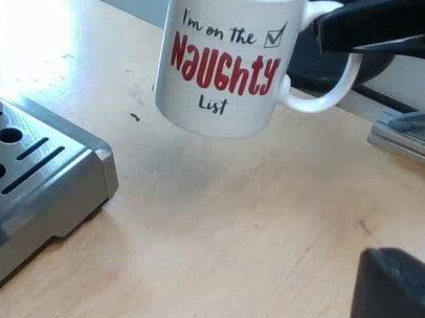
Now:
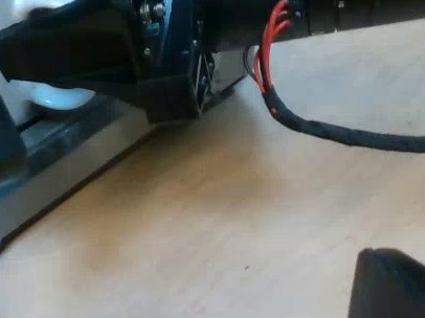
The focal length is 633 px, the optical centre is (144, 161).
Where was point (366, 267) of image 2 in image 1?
on the gripper
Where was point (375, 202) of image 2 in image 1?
[232, 304]
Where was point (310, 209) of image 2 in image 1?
out of view
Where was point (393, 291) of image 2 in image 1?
on the gripper
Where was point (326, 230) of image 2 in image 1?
out of view
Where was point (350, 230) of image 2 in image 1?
out of view
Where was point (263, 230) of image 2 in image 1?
out of view
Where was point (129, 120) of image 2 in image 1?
[1, 253]
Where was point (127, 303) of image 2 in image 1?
out of view
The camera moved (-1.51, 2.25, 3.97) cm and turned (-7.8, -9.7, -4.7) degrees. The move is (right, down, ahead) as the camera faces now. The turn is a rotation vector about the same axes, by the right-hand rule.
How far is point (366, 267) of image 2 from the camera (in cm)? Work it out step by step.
Match in image 1: it moves with the camera, so can't triangulate
Estimated depth ≈ 11.2 cm
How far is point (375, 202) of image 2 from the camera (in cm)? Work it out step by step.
Match in image 1: (232, 304)
Lens distortion: small
With the camera's turn undone = (232, 304) rotated by (7.8, 9.7, 4.7) degrees = (333, 230)
Parallax in x = 333 - 375 = -42 px
Pixels from centre = 333 - 144 = 189 px
Depth = (focal length × move right - pixels from centre × move ahead) / parallax = (633 × (-1.51) - 189 × 3.97) / (-42) = (-955.83 - 750.33) / (-42) = -1706.16 / (-42) = 40.6 cm
